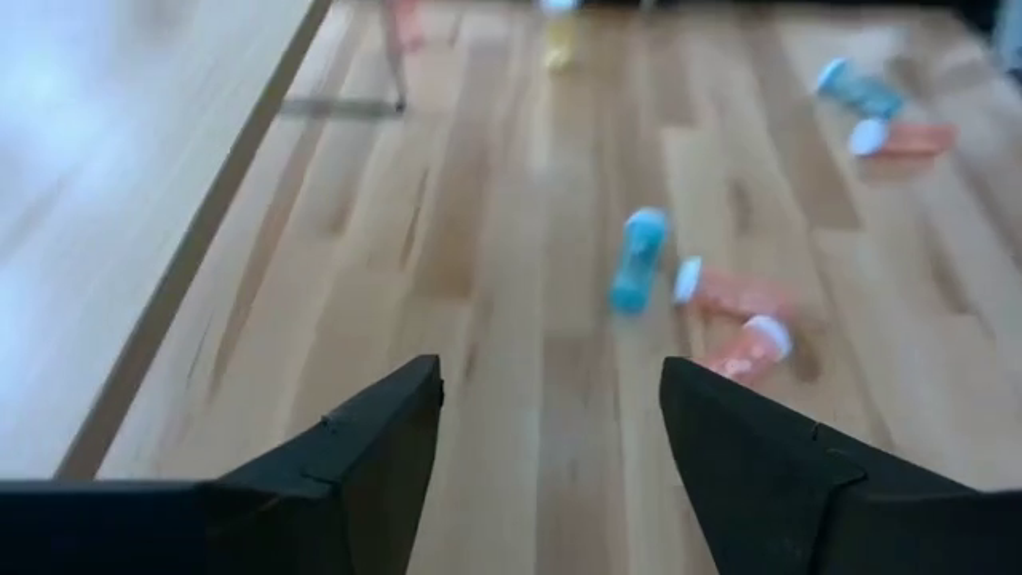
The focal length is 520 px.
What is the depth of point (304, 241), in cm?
34.6
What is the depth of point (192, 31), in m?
0.223
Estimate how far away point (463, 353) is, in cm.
30.1
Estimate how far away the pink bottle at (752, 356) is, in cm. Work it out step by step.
True span: about 2.4 cm
Opposite edges: (736, 337), (765, 371)
Apparent span = sqrt((765 - 736)^2 + (371 - 337)^2) = 45 px
Depth = focal length * true span / apparent span = 520 * 2.4 / 45 = 27.7 cm
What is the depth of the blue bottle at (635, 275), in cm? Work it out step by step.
True span: about 7.0 cm
Opposite edges: (627, 314), (650, 207)
Apparent span = sqrt((650 - 627)^2 + (314 - 207)^2) = 109 px
Depth = focal length * true span / apparent span = 520 * 7.0 / 109 = 33.4 cm
